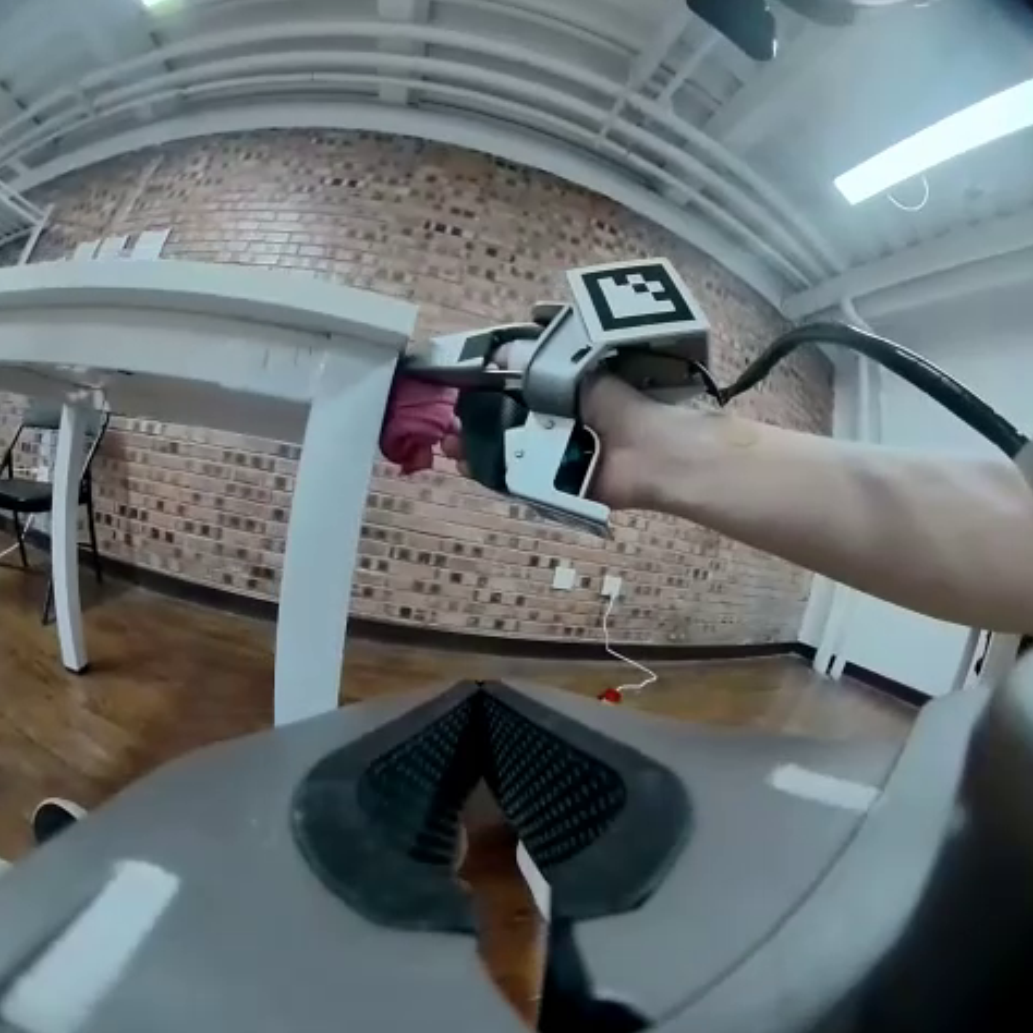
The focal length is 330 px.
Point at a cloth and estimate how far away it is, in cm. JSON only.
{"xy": [419, 417], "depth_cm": 23.3}
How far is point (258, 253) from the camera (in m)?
1.033
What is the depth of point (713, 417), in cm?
14.6
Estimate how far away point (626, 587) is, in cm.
149.2
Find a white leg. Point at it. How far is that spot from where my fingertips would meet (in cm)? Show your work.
Where the fingertips would meet: pixel (496, 672), depth ≈ 11.0 cm
White leg: pixel (347, 410), depth ≈ 21.3 cm
Forward = object depth - fingertip depth = 21.3 - 11.0 = 10.3 cm
Right of the fingertips ≈ -9.5 cm
Down from the fingertips ≈ -13.0 cm
Total distance = √(forward² + right² + down²) = √(10.3² + (-9.5)² + (-13.0)²) = 19.1 cm
